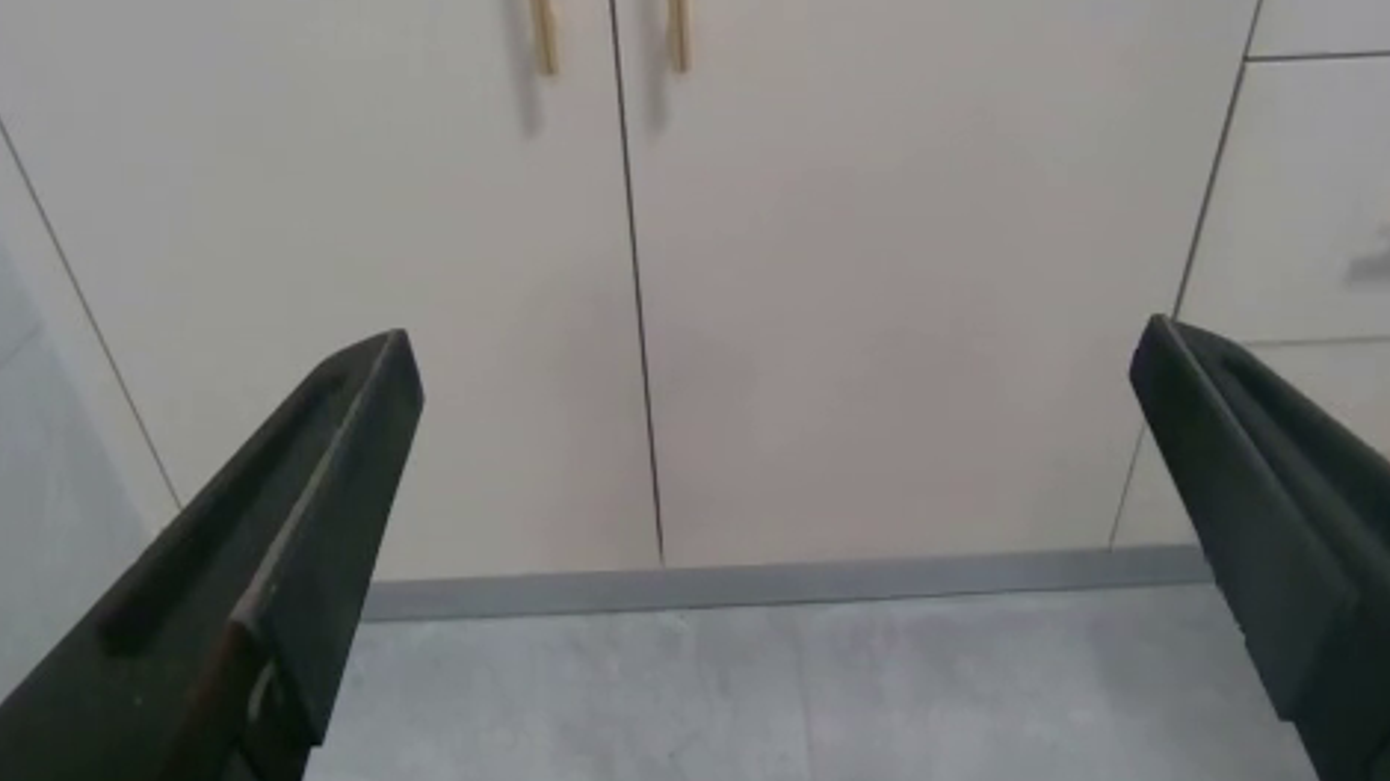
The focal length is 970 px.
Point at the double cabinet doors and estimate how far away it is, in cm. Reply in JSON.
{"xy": [610, 208], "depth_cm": 64.6}
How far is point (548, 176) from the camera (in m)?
0.629
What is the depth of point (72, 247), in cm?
63.3
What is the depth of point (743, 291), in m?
0.692
